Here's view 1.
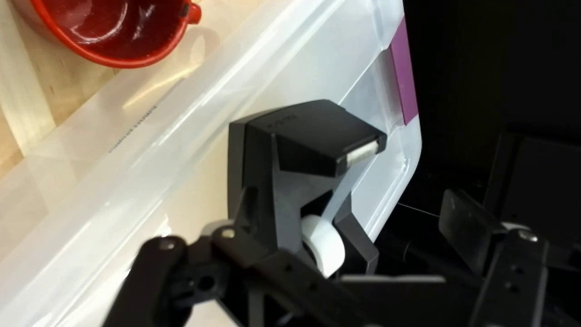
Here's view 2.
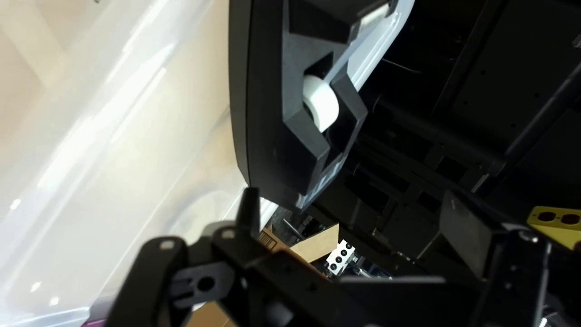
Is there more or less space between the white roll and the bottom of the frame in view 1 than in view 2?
Less.

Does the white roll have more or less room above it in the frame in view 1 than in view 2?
More.

